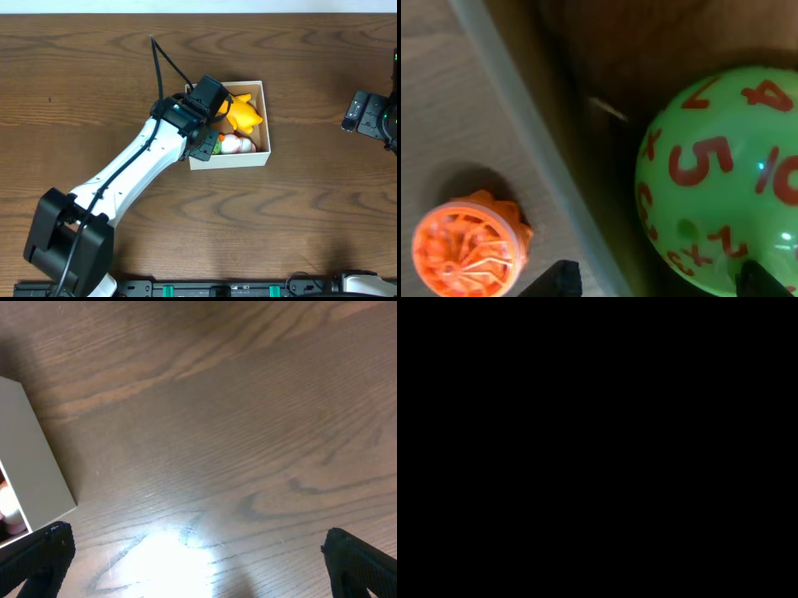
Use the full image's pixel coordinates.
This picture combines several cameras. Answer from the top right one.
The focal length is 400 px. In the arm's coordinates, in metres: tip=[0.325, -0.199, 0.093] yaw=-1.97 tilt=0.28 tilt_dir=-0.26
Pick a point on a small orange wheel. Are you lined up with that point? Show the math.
Small orange wheel: at (465, 250)
Going straight down, the gripper lands at: (656, 173)
Offset right in the image ≈ -0.087 m
Offset up in the image ≈ -0.033 m
Image right, in the arm's axes = (cos(yaw), sin(yaw)) = (cos(-1.97), sin(-1.97)) = (-0.389, -0.921)
Image up, in the arm's axes = (-sin(yaw), cos(yaw)) = (0.921, -0.389)
Move = offset right × image right + offset up × image up = -0.087 × (-0.389, -0.921) + (-0.033) × (0.921, -0.389) = (0.003, 0.093) m
Goal = tip + move = (0.325, -0.199) + (0.003, 0.093) = (0.328, -0.106) m
Distance to move = √(0.003² + 0.093²) = 0.093 m
Lined up (within 0.02 m)? 0.093 ≥ 0.02, so no
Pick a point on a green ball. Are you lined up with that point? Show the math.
Green ball: at (759, 185)
Going straight down, the gripper lands at: (656, 173)
Offset right in the image ≈ 0.026 m
Offset up in the image ≈ 0.023 m, ignoring height (the point only appears below the landing spot because of the viewpoint)
Image right, in the arm's axes = (cos(yaw), sin(yaw)) = (cos(-1.97), sin(-1.97)) = (-0.389, -0.921)
Image up, in the arm's axes = (-sin(yaw), cos(yaw)) = (0.921, -0.389)
Move = offset right × image right + offset up × image up = 0.026 × (-0.389, -0.921) + 0.023 × (0.921, -0.389) = (0.011, -0.033) m
Goal = tip + move = (0.325, -0.199) + (0.011, -0.033) = (0.336, -0.232) m
Distance to move = √(0.011² + (-0.033)²) = 0.035 m
Lined up (within 0.02 m)? 0.035 ≥ 0.02, so no
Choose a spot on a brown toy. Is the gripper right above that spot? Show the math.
Brown toy: at (721, 4)
Going straight down, the gripper lands at: (656, 173)
Offset right in the image ≈ 0.018 m
Offset up in the image ≈ 0.067 m
Image right, in the arm's axes = (cos(yaw), sin(yaw)) = (cos(-1.97), sin(-1.97)) = (-0.389, -0.921)
Image up, in the arm's axes = (-sin(yaw), cos(yaw)) = (0.921, -0.389)
Move = offset right × image right + offset up × image up = 0.018 × (-0.389, -0.921) + 0.067 × (0.921, -0.389) = (0.055, -0.043) m
Goal = tip + move = (0.325, -0.199) + (0.055, -0.043) = (0.380, -0.242) m
Distance to move = √(0.055² + (-0.043)²) = 0.070 m
Lined up (within 0.02 m)? 0.070 ≥ 0.02, so no
